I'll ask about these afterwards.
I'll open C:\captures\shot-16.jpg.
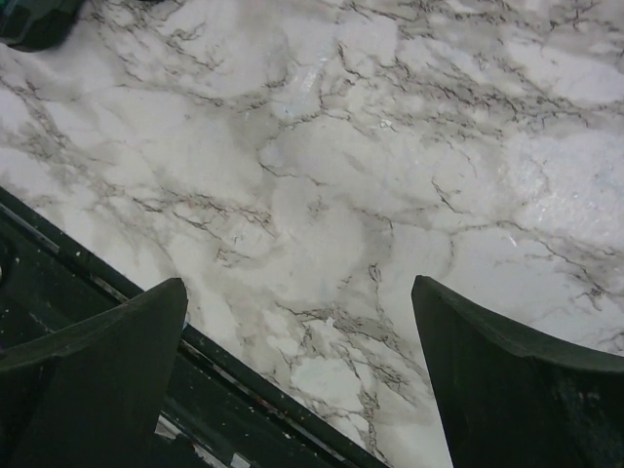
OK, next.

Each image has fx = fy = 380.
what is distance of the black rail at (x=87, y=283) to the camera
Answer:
13.7 in
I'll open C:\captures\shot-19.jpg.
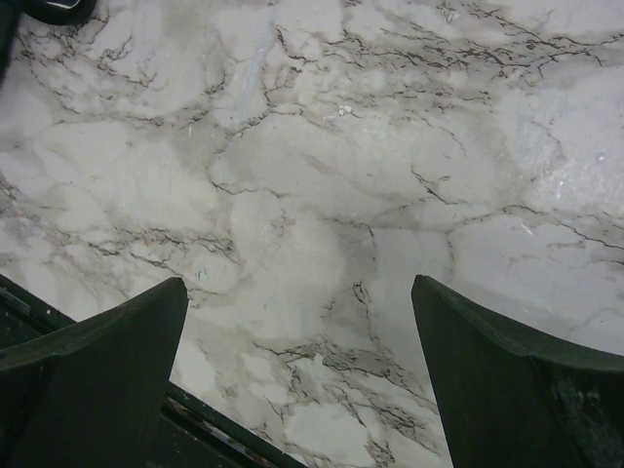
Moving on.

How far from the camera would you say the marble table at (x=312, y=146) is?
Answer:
8.6 in
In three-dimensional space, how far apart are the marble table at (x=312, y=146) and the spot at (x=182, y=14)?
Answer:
4.8 in
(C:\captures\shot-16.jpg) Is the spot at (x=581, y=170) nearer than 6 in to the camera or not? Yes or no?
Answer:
no
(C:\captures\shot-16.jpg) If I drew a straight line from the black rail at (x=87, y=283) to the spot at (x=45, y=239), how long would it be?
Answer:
2.4 in
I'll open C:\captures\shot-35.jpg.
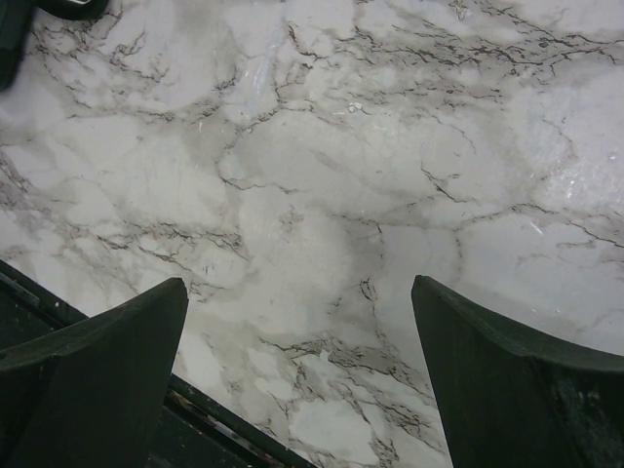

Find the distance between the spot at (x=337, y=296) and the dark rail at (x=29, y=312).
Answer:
11.1 in
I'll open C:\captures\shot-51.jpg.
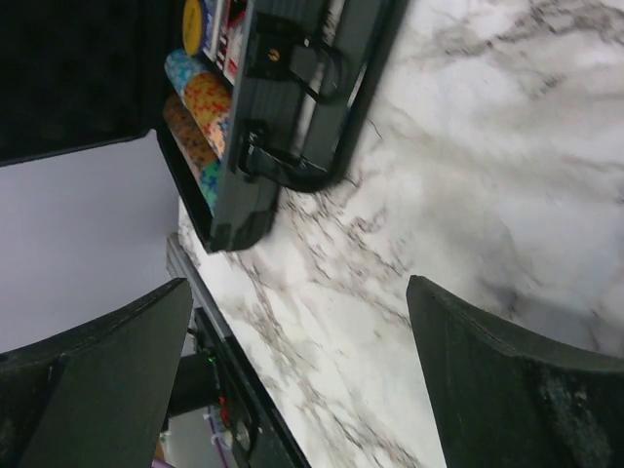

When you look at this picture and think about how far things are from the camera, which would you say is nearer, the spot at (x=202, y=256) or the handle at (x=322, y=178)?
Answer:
the handle at (x=322, y=178)
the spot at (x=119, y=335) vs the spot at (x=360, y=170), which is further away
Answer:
the spot at (x=360, y=170)
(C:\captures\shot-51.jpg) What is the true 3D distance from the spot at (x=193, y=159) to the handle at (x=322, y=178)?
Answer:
6.1 in
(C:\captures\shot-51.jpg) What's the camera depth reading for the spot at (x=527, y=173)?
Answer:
5.3 in
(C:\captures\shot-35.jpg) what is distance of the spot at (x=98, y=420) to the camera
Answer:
3.5 in
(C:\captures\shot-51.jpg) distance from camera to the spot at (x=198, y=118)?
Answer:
11.8 in
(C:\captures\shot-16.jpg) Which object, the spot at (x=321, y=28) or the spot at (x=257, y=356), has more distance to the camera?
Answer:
the spot at (x=257, y=356)
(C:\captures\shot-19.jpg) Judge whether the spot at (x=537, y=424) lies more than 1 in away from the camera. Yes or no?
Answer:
yes
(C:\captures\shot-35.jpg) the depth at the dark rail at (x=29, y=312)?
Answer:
13.0 in
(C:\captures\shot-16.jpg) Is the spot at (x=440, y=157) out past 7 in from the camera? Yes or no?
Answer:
yes
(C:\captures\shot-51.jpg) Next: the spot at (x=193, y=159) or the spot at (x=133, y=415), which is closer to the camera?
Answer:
the spot at (x=133, y=415)
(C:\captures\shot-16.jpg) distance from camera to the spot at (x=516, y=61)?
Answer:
9.1 in
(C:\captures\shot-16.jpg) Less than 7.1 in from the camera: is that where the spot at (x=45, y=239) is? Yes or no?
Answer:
no
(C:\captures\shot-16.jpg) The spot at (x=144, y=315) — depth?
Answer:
4.4 in
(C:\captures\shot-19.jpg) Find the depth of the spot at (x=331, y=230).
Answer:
8.7 in
